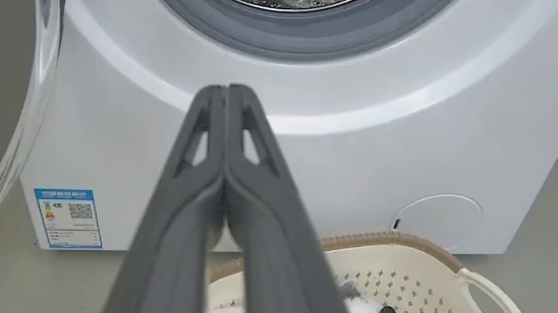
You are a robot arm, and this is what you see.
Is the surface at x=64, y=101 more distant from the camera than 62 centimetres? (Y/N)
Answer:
N
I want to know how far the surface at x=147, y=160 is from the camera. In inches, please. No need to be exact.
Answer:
21 inches
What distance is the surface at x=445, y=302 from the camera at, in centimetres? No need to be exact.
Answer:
55 centimetres
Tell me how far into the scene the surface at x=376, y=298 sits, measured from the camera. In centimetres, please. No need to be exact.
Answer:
59 centimetres
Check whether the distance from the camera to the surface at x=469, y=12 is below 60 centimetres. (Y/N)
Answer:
Y
